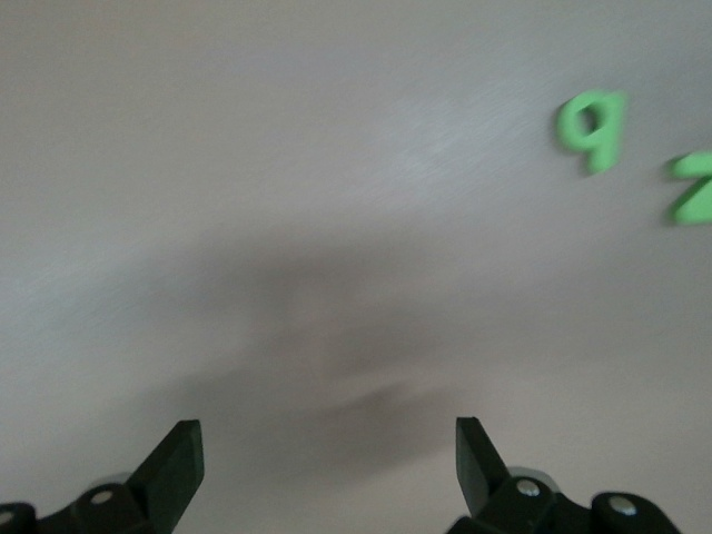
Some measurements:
Q: What lateral offset do the fingertips have to make up to be aligned with the green letters at pixel <595, 131>? In centimeters, please. Round it.
A: 12 cm right
Q: what depth is the green letters at pixel <595, 131> at
In centimeters, please. Round it.
A: Approximately 19 cm
Q: How much higher or lower than the tool line is the green letters at pixel <595, 131>, as seen by the wrist camera? In centimeters, please. Round it.
A: 12 cm up
